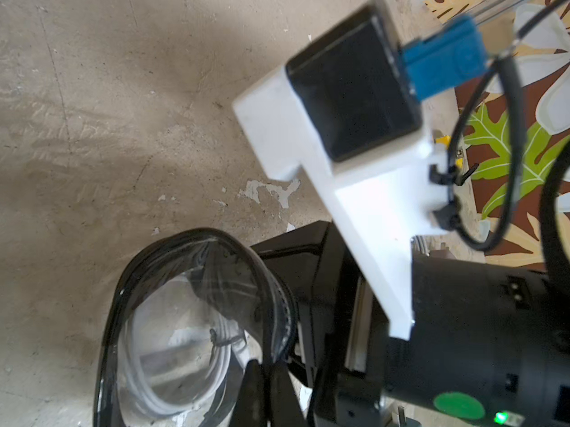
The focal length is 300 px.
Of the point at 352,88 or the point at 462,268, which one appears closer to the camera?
the point at 352,88

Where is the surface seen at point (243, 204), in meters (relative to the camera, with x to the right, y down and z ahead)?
(-0.031, -0.007, 0.224)

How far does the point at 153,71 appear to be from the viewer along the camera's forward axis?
188 millimetres

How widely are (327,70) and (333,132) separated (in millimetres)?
15

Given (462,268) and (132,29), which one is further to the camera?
(132,29)

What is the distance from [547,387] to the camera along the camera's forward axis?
3.93 inches

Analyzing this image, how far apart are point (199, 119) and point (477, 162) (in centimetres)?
69.6

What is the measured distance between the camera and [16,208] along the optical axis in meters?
0.13

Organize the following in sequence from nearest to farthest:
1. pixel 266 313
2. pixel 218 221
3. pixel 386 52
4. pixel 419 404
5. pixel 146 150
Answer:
pixel 386 52 < pixel 266 313 < pixel 419 404 < pixel 146 150 < pixel 218 221

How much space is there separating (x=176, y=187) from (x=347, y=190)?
0.13m

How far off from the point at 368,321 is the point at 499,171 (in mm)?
717

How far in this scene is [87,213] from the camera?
15.1cm

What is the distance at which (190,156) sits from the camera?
0.649 ft

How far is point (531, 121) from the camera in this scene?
64.0cm

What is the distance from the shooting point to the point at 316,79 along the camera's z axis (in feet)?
0.25

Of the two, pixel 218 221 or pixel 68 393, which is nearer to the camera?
pixel 68 393

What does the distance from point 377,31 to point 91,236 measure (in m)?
0.15

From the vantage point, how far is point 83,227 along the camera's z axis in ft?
0.49

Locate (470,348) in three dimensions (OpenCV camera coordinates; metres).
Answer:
(0.061, 0.042, 0.105)

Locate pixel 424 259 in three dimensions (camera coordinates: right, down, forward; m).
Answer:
(0.056, 0.018, 0.129)

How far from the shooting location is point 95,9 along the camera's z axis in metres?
0.17

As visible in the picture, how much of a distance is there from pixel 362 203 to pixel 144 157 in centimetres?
13.9

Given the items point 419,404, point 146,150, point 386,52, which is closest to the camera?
point 386,52
